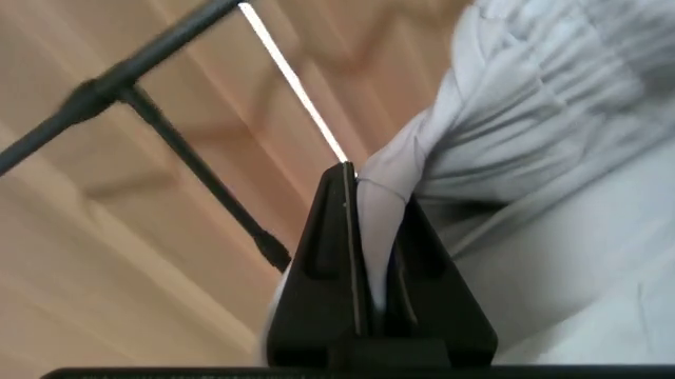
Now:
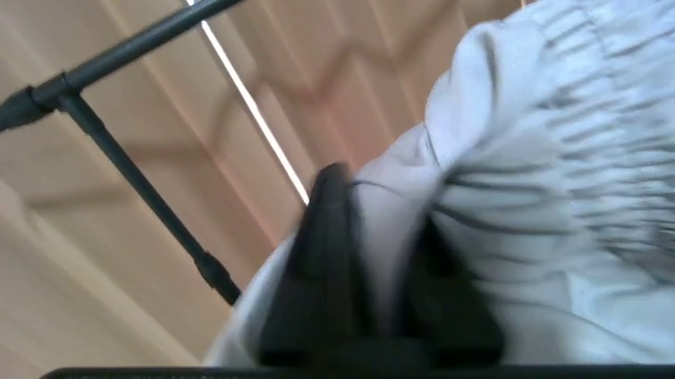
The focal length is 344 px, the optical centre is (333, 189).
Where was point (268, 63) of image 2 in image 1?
[308, 34]
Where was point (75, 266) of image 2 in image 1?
[135, 252]
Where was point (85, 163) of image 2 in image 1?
[136, 152]
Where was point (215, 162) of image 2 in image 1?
[260, 141]
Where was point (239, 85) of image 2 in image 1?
[281, 62]
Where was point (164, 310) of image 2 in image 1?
[219, 287]
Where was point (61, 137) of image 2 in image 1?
[111, 128]
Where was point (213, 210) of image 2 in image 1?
[260, 188]
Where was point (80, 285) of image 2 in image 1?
[141, 269]
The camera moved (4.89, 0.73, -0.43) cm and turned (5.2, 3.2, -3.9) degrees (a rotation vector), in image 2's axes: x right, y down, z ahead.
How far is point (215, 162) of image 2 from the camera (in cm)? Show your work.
In image 1: (260, 141)
Lens distortion: small
Without the rotation = (260, 141) rotated by (-5.2, -3.2, 3.9) degrees = (243, 167)
Disparity in x = 243 - 215 = 28 px
Pixels from centre = 243 - 333 = -90 px
Depth = (focal length × move right - pixels from centre × move ahead) / disparity = (344 × 4.89 - (-90) × (-0.43)) / 28 = (1682.16 - 38.7) / 28 = 1643.46 / 28 = 58.7 cm
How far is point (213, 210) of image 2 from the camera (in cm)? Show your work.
In image 1: (260, 188)
Lens distortion: small
Without the rotation = (260, 188) rotated by (-5.2, -3.2, 3.9) degrees = (239, 214)
Disparity in x = 239 - 213 = 26 px
Pixels from centre = 239 - 333 = -94 px
Depth = (focal length × move right - pixels from centre × move ahead) / disparity = (344 × 4.89 - (-94) × (-0.43)) / 26 = (1682.16 - 40.42) / 26 = 1641.74 / 26 = 63.1 cm
